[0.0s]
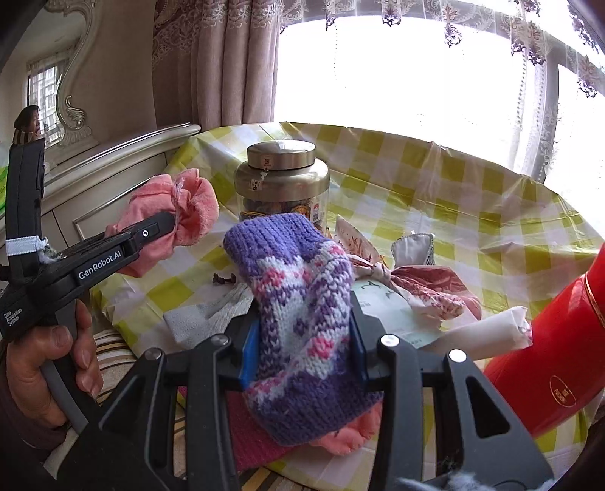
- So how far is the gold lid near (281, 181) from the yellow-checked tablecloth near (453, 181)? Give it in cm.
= 41.2
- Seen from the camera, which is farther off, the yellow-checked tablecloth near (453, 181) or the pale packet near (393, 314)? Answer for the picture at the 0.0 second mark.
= yellow-checked tablecloth
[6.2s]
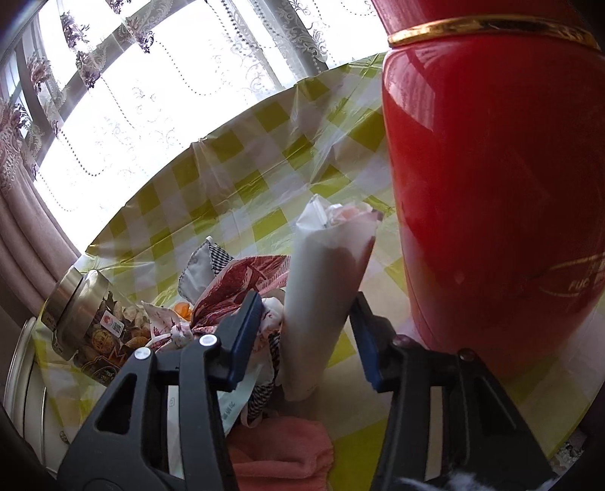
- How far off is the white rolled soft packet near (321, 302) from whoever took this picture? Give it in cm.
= 9.5
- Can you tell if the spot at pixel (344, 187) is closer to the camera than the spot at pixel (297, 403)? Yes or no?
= No
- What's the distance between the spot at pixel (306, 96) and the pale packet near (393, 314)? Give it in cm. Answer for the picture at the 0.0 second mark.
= 59.7
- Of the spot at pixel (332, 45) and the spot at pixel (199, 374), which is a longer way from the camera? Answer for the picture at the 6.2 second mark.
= spot at pixel (332, 45)
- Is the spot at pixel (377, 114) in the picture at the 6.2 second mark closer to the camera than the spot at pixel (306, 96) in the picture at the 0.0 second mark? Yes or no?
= Yes
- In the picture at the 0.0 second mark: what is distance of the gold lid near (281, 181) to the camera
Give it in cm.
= 27.9
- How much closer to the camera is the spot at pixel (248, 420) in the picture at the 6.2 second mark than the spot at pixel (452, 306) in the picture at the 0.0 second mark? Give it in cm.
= 5.5
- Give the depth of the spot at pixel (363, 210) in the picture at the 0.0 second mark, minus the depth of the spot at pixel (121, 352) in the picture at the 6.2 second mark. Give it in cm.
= 31.2
